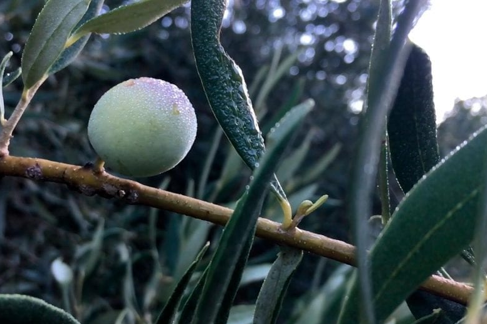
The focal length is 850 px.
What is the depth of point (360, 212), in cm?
10.2
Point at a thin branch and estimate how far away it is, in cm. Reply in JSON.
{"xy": [14, 121], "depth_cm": 15.2}
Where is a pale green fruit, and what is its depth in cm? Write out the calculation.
Position in the image: (143, 126)
Edge pixels: (89, 139), (195, 114)
Span in the image = √((195 − 89)² + (139 − 114)²) = 109 px
Physical span ≈ 1.9 cm
Depth = focal length × physical span / span in the image = 850 × 1.9 / 109 = 14.8 cm
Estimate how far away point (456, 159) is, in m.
0.114
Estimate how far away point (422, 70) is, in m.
0.142
